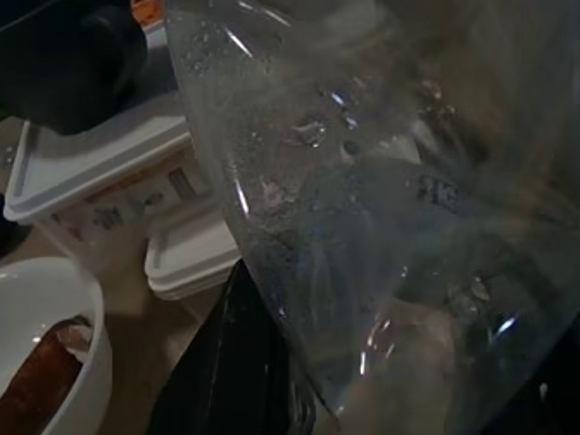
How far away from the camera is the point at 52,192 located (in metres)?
0.318

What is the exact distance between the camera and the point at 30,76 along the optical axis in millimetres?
316

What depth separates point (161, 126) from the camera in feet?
1.048

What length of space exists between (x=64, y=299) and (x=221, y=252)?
0.103m

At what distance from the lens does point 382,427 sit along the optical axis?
0.071m

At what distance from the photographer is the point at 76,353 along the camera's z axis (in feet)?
1.138

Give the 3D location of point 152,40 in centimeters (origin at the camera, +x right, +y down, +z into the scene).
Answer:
(-7.6, -10.0, 39.5)

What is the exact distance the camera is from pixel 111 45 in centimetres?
31.4

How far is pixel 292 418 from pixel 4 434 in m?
0.293

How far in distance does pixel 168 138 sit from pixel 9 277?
0.425 ft

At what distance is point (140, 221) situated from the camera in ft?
1.127

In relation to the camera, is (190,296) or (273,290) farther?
(190,296)

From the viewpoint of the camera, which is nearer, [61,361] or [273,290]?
[273,290]

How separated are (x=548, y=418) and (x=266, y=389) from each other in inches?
1.11

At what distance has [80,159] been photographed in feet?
1.081

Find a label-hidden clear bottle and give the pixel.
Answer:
(420, 119)

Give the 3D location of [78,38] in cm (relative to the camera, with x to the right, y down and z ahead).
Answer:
(-9.2, -7.9, 31.1)

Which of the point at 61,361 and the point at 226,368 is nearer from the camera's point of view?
the point at 226,368
